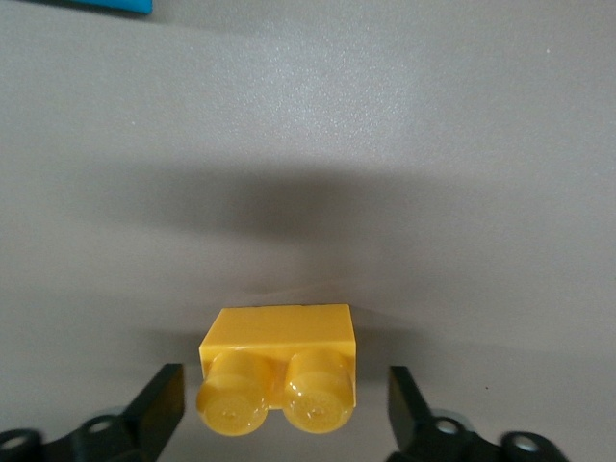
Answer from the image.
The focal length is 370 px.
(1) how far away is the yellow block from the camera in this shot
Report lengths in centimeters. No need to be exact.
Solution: 14 cm from the camera.
